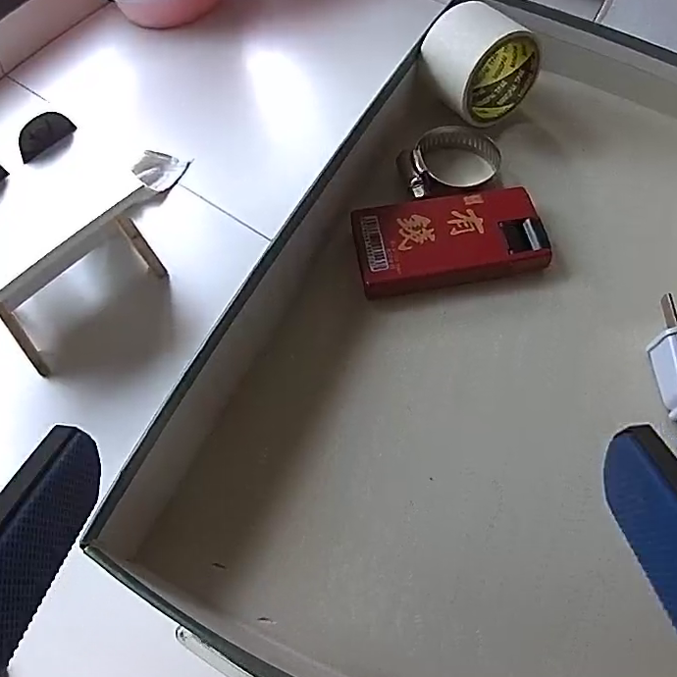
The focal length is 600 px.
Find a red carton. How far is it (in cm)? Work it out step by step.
Position in the image: (483, 234)
Opposite edges: (357, 255), (540, 223)
Size in pixels = √((540 − 357)² + (255 − 223)²) = 186 px
True size ≈ 6.8 cm
Depth = focal length × true size / size in pixels = 600 × 6.8 / 186 = 21.9 cm
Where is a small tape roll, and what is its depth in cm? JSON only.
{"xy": [483, 61], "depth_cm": 22.7}
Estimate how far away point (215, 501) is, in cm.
16.9
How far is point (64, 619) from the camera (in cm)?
58.6
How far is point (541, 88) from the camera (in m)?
0.275
